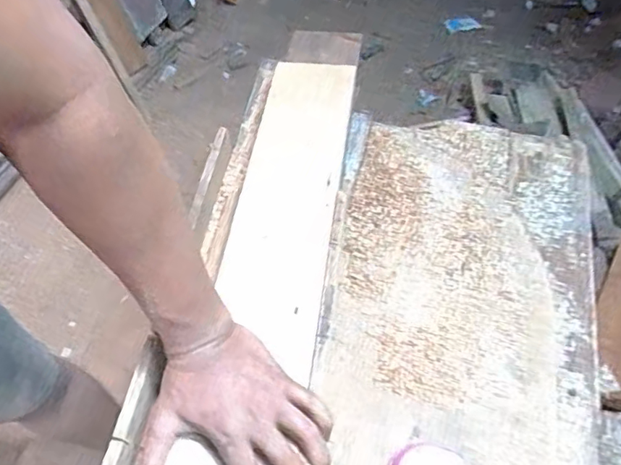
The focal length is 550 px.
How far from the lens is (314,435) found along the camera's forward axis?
445mm

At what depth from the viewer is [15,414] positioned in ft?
2.230

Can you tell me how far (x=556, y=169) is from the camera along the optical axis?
817mm

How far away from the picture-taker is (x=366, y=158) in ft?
2.550

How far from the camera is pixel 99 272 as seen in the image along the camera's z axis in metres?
1.361

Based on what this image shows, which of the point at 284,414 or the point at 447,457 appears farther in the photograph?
the point at 447,457

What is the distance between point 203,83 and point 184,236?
1.593 m

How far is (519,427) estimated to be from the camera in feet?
1.870

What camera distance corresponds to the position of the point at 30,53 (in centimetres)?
25.7

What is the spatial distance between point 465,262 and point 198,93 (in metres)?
1.449

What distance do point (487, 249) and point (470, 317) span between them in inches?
3.96

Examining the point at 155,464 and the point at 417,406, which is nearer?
the point at 155,464

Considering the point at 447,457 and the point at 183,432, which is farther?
the point at 447,457

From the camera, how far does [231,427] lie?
1.407ft

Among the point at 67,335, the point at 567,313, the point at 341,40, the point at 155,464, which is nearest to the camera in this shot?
the point at 155,464

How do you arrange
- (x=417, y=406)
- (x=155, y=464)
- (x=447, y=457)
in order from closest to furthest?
(x=155, y=464) < (x=447, y=457) < (x=417, y=406)

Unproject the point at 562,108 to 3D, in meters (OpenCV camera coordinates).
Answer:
(0.665, -0.332, 1.501)

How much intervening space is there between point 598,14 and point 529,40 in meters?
0.313

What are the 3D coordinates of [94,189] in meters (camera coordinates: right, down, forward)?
(-0.135, -0.027, 0.331)

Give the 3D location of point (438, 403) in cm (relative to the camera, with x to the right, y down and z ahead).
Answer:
(13.0, 17.4, 58.4)

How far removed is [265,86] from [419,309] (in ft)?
1.262

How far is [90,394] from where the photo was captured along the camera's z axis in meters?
0.890

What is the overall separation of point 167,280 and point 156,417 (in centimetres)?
12.9
